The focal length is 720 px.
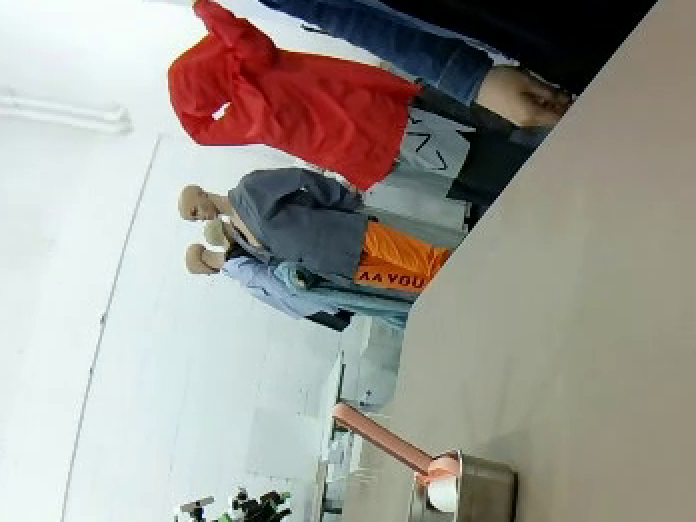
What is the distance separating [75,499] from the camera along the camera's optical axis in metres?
4.24

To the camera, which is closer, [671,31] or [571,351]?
[671,31]

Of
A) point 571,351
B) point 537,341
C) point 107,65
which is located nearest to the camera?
point 571,351

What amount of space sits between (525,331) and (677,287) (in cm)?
27.4

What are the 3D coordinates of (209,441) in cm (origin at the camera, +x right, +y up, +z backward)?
(-93.6, -115.6, -461.2)

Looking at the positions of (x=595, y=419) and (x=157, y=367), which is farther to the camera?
(x=157, y=367)

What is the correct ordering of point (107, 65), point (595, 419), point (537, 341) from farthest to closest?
1. point (107, 65)
2. point (537, 341)
3. point (595, 419)

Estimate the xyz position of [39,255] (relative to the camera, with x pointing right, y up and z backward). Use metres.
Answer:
(-2.088, 0.090, -4.599)

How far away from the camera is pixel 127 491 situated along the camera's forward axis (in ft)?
14.30

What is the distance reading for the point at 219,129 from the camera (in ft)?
8.51

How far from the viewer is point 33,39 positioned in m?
4.23

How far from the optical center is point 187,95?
2.42 m

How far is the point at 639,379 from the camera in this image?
43.8cm

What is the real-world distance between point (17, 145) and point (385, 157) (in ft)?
10.81

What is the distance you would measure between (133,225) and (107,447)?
1.49 metres

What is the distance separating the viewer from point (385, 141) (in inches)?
102.87

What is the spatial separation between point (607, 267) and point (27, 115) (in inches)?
197.64

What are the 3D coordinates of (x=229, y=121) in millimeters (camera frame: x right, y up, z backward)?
(-435, 508, -2573)

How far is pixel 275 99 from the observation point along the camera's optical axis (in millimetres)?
2518

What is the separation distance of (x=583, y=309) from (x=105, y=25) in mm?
4220

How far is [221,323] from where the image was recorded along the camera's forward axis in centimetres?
483.6

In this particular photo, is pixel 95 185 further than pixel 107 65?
Yes

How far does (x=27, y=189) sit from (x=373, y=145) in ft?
10.20
